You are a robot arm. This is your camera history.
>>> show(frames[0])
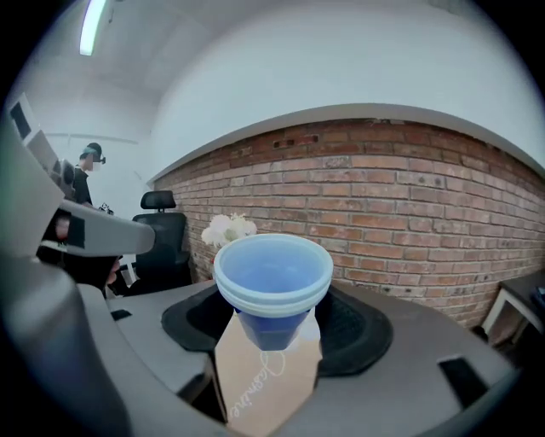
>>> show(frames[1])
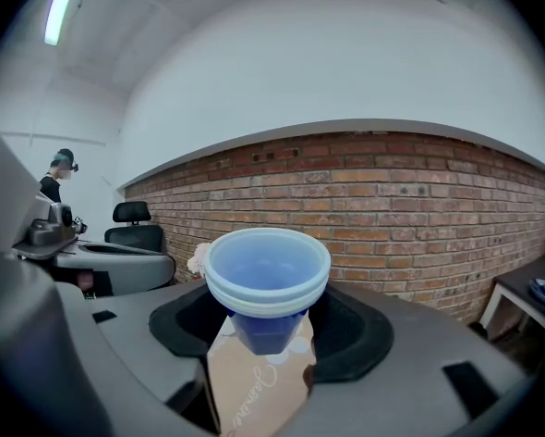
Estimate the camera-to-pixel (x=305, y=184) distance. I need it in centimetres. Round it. 58 cm
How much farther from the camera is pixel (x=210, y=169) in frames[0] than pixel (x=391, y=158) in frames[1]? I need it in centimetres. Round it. 43 cm
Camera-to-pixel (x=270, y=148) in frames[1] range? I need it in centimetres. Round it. 62 cm
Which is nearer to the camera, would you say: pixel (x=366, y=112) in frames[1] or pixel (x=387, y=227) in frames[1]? Pixel (x=366, y=112) in frames[1]
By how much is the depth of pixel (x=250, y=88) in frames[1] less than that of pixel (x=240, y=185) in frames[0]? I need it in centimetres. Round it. 27 cm
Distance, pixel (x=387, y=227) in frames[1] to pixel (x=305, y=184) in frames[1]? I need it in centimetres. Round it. 38 cm
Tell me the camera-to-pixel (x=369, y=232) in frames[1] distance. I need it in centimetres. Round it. 50 cm
